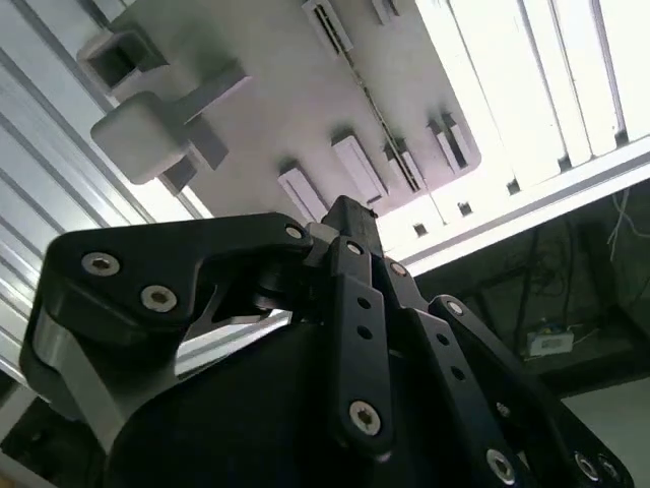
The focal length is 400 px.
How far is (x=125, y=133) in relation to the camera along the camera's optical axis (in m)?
0.157

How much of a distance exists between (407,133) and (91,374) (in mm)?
264

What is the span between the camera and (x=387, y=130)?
28.9cm

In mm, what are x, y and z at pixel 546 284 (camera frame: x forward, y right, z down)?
(1344, 751, 145)

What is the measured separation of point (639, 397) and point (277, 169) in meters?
1.818

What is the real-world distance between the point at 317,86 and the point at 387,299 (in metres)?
0.203

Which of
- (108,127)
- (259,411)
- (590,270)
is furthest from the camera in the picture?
(590,270)

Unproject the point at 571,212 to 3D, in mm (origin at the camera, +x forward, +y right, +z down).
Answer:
(1207, 749, -84)

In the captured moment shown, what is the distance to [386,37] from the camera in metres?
0.258

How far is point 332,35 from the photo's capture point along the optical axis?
242mm

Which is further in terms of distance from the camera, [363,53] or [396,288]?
[363,53]

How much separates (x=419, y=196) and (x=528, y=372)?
223 millimetres

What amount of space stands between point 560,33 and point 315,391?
11.50 inches

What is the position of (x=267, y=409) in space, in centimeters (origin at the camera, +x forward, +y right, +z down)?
(6.7, -0.9, 2.8)

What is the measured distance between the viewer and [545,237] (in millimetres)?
1250

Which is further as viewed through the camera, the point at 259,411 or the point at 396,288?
the point at 396,288

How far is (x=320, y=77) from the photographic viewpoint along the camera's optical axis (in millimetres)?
273

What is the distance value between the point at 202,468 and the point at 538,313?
1.585m

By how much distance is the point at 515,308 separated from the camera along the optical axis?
1.406 m

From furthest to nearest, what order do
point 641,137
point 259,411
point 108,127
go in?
point 641,137, point 108,127, point 259,411

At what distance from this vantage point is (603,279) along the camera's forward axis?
1.327m

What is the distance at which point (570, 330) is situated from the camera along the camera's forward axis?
1454 millimetres

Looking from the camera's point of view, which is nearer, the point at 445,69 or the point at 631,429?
the point at 445,69
